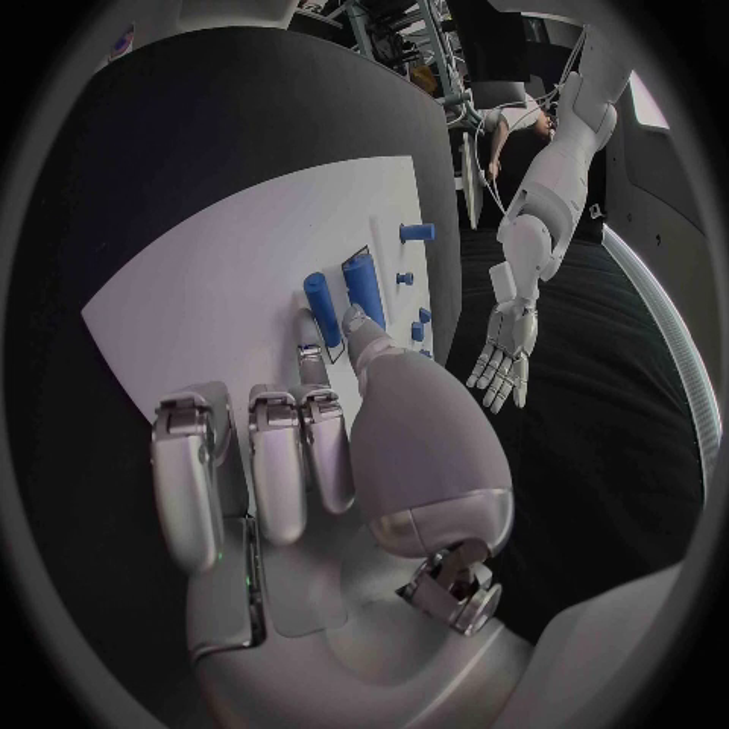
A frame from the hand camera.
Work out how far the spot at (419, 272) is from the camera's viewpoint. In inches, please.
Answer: 12.6 in
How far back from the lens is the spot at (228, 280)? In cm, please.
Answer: 10.6 cm
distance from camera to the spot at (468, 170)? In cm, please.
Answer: 100.5 cm
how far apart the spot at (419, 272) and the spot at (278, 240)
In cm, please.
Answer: 25.4 cm
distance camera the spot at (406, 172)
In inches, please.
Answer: 10.0 in
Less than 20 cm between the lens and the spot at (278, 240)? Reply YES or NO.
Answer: YES
